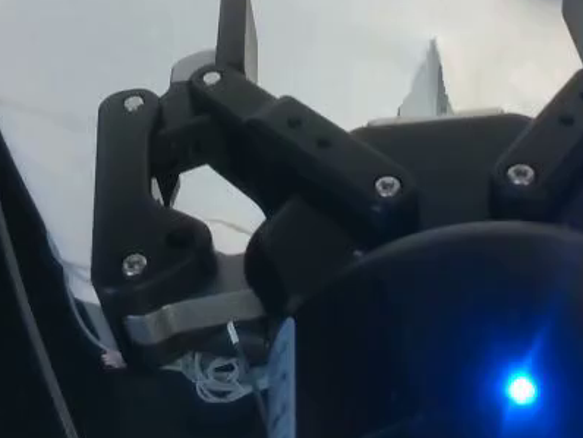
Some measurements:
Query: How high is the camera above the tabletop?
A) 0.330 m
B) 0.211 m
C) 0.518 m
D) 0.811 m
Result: C
